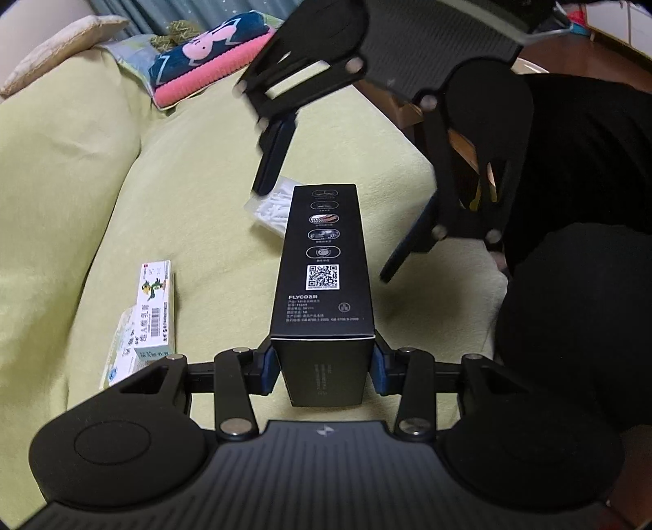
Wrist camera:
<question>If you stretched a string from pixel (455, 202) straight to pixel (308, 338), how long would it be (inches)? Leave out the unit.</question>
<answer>3.4</answer>
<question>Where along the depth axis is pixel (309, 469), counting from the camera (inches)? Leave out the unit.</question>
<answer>1.9</answer>
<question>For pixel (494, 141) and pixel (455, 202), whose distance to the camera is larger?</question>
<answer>pixel (455, 202)</answer>
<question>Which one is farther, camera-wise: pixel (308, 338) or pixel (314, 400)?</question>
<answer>pixel (314, 400)</answer>
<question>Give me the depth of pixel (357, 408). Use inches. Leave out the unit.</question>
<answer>7.1</answer>
